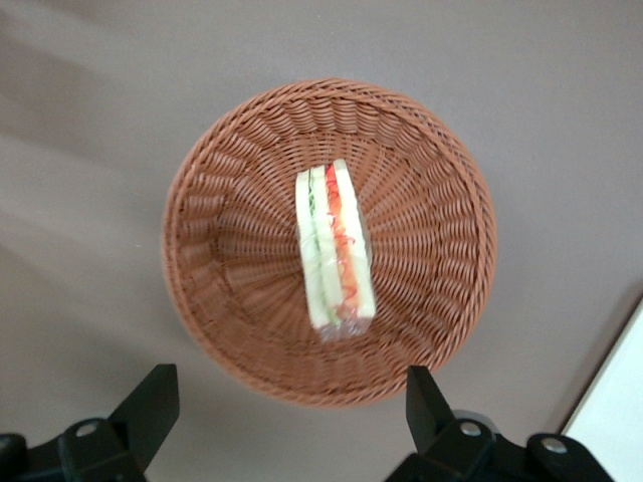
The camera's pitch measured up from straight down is 10°.
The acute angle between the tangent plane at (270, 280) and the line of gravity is 85°.
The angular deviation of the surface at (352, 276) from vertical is 56°.
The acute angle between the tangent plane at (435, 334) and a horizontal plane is 62°.
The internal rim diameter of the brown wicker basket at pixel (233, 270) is 0.273 m.
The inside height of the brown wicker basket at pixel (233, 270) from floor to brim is 0.045 m.
